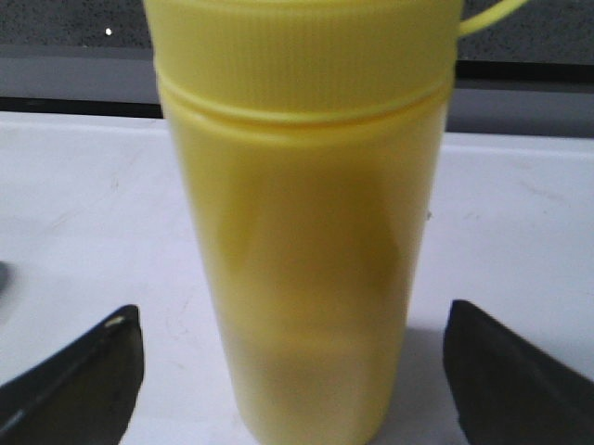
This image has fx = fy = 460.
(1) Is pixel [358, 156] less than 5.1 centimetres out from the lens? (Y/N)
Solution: N
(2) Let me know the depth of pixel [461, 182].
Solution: Roughly 29.3 centimetres.
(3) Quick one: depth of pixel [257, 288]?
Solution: Close to 10.7 centimetres.
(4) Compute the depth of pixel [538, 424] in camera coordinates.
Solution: Maybe 7.5 centimetres.
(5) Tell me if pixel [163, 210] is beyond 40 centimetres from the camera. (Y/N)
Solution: N
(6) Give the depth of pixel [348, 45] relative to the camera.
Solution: Looks like 7.1 centimetres.
